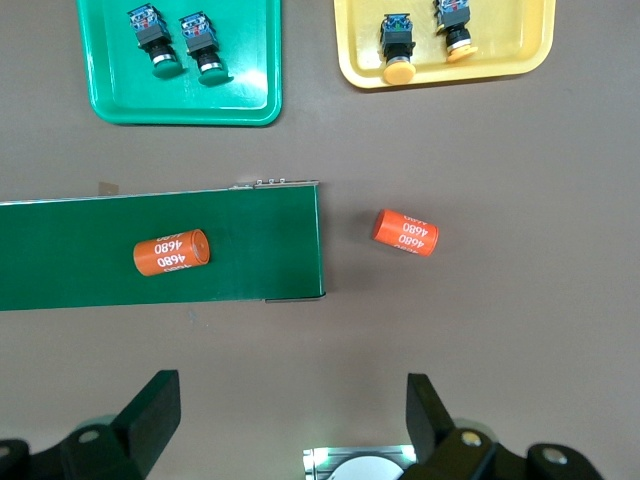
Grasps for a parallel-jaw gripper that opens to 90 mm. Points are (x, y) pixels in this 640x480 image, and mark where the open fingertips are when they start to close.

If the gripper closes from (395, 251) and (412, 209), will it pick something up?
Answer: Yes

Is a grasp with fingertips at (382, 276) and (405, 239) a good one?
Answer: No

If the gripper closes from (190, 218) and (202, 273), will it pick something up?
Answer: Yes

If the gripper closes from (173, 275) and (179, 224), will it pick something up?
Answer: Yes

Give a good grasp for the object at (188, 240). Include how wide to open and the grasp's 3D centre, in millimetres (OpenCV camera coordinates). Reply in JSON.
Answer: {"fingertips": [[165, 228], [180, 274]], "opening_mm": 63, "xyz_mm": [-193, 13, 500]}

